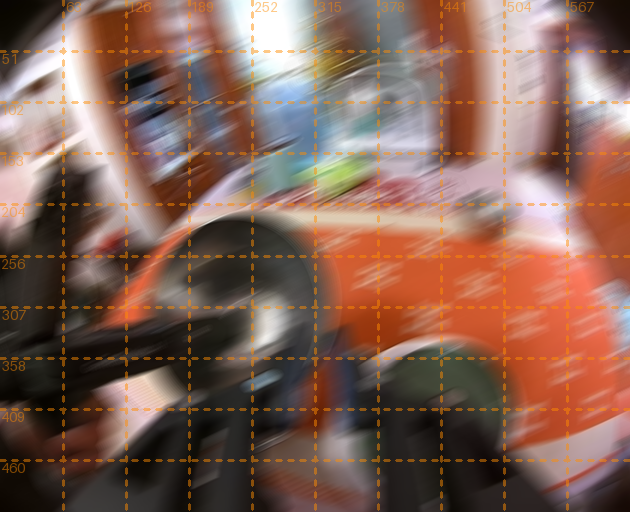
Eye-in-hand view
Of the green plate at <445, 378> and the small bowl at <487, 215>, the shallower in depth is the green plate.
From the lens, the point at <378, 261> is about 40 cm away.
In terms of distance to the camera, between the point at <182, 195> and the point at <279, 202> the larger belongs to the point at <182, 195>.
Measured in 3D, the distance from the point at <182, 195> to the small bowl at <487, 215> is 165 cm.
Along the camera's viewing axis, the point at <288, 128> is 72 cm out.
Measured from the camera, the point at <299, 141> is 75 cm away.
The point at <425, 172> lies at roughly 58 cm from the camera.
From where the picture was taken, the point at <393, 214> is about 48 cm away.
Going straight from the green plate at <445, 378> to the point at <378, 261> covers 23 cm.
